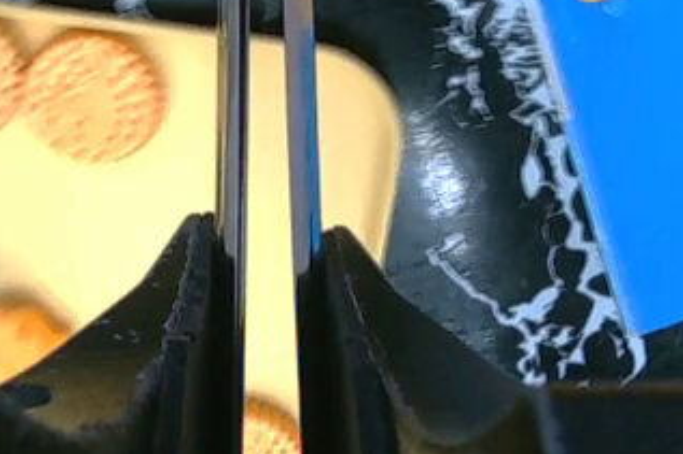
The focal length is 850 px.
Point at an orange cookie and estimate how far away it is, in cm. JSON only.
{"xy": [93, 91], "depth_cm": 28.5}
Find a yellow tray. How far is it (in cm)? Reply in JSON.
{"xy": [65, 231], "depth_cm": 31.7}
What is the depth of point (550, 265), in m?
0.31
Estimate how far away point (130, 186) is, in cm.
30.8
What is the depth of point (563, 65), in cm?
26.4
